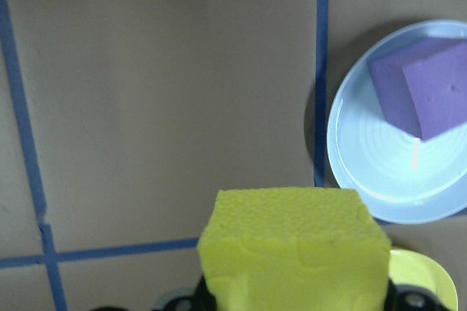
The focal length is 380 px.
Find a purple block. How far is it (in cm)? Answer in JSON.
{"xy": [429, 84], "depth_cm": 29.1}
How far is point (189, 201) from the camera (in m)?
0.35
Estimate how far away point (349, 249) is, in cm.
10.9
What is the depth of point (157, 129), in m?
0.32
